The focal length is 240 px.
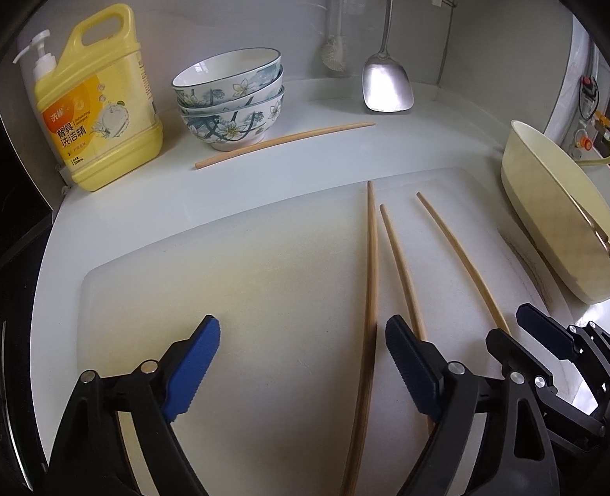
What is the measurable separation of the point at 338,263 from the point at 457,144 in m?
0.303

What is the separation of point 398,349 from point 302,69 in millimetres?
385

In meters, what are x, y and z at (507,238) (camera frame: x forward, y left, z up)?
(0.165, -0.189, 0.011)

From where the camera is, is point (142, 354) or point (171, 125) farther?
point (171, 125)

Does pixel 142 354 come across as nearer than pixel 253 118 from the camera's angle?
Yes

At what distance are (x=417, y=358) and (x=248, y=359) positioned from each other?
3.16 inches

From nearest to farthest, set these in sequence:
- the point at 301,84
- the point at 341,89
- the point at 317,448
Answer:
the point at 317,448 → the point at 301,84 → the point at 341,89

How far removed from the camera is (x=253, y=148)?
24.1 cm

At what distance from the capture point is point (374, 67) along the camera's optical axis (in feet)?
0.845

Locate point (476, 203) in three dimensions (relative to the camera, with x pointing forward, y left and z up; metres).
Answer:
(0.187, -0.166, 0.044)

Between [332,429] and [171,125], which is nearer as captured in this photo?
[332,429]

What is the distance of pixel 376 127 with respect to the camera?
287mm

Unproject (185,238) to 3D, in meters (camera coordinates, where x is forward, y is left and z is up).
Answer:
(0.155, 0.084, 0.007)

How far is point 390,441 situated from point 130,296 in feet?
0.579

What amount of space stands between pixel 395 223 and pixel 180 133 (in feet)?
1.017

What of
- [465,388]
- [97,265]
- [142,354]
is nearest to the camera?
[465,388]

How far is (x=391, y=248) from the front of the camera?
150 millimetres

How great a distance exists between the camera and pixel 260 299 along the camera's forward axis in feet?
0.426

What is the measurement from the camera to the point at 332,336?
0.118 metres

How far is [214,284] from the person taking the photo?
5.29 inches

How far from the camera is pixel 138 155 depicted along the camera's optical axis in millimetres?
224

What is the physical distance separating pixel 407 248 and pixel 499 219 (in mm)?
129

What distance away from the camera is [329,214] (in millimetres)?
167
